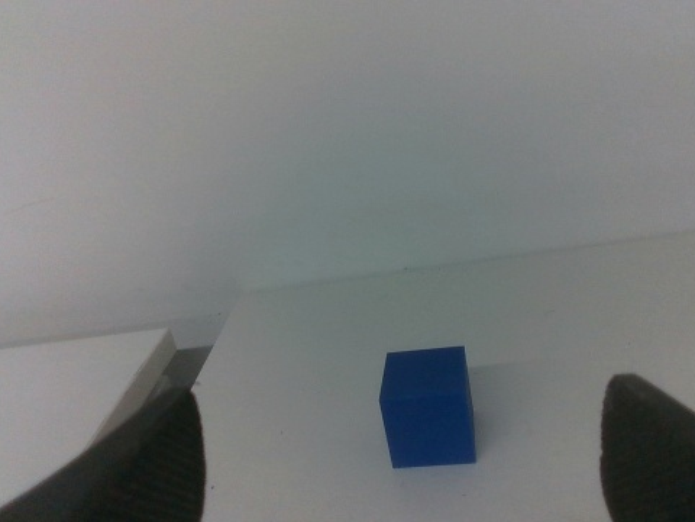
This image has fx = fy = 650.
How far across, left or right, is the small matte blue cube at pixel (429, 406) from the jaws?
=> Roughly 2.4 centimeters to the right for the small matte blue cube at pixel (429, 406).
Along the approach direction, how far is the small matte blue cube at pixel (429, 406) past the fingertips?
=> 21.8 centimeters along the approach axis.
